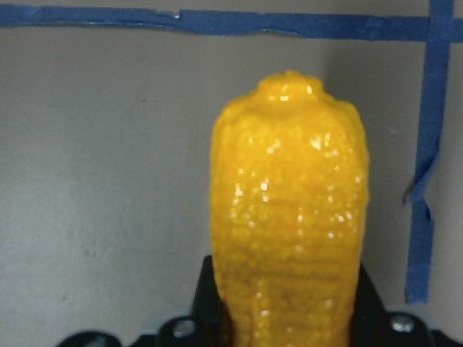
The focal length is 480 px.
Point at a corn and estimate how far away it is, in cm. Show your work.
Location: (289, 197)
Edge pixels: (211, 215), (364, 215)
Size in the image = 364 - 211 = 153 px
True size ≈ 4.5 cm
Distance from the camera = focal length × true size / size in the image = 480 × 4.5 / 153 = 14.1 cm
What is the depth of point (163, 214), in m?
0.21
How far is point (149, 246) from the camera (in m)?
0.21
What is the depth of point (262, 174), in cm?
13.2
